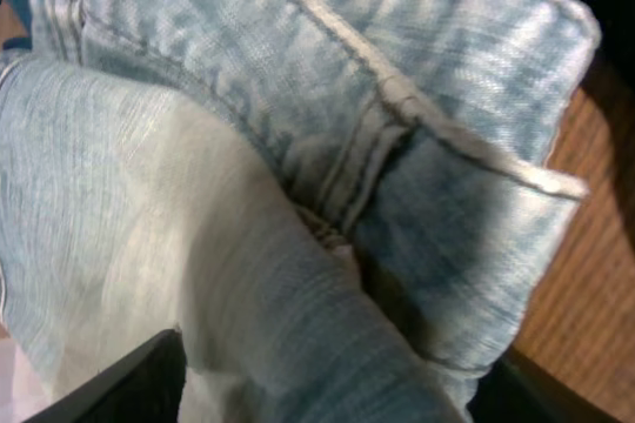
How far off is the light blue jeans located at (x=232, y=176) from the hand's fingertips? 4.7 cm.
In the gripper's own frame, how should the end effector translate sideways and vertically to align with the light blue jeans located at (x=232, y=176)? 1.9 cm left / 4.0 cm up.
